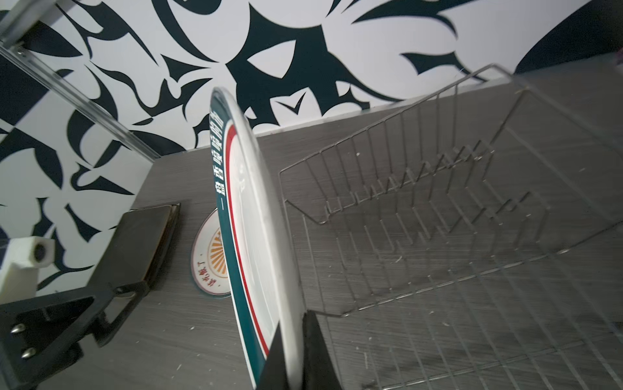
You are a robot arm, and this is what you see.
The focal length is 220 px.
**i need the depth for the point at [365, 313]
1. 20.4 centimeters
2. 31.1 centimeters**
2

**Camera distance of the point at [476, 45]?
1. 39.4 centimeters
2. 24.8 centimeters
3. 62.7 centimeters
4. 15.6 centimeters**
1

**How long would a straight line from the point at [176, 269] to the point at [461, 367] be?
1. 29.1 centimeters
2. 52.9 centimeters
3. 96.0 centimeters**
2

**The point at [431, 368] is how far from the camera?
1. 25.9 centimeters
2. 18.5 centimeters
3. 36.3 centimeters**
1

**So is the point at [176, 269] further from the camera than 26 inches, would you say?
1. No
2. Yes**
1

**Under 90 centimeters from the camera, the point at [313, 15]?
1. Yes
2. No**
1

